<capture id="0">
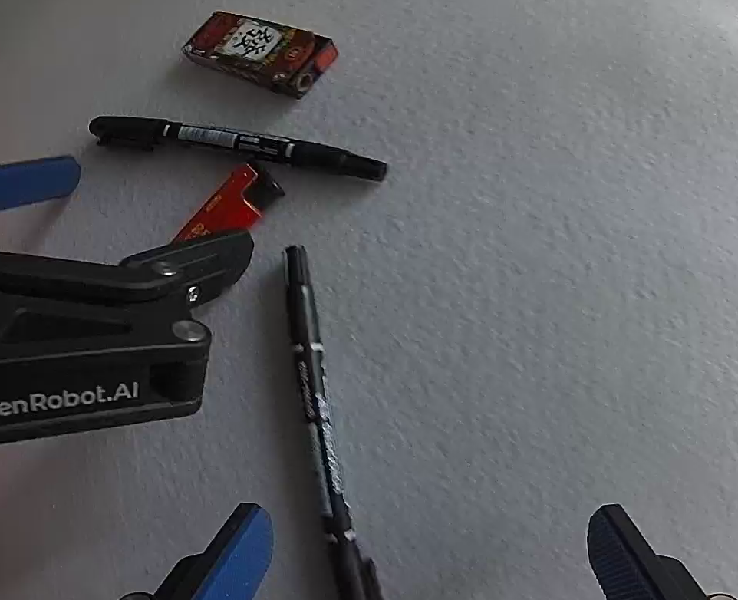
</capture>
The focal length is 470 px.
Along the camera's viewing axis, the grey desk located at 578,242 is 159 millimeters out.
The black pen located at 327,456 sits 162 millimeters from the camera.
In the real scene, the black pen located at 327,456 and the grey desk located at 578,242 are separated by 119 millimeters, point to point.
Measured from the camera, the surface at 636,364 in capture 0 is 148 millimeters away.
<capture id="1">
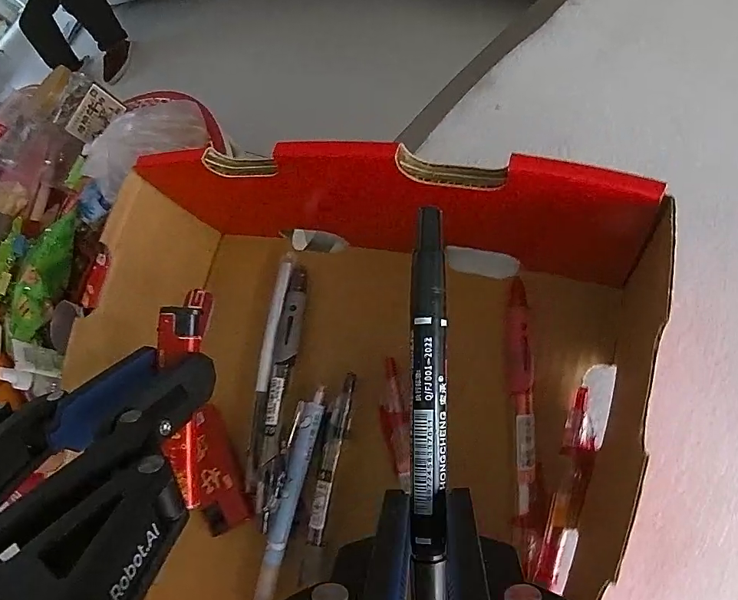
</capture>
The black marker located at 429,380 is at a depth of 116 millimeters.
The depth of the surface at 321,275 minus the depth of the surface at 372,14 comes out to -810 millimeters.
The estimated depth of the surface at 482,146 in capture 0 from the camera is 173 millimeters.
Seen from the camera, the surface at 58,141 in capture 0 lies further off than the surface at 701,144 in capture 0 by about 84 millimeters.
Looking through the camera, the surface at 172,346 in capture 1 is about 164 millimeters away.
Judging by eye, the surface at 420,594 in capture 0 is 153 millimeters from the camera.
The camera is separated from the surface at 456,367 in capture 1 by 219 millimeters.
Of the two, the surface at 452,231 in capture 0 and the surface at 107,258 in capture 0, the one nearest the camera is the surface at 452,231 in capture 0.
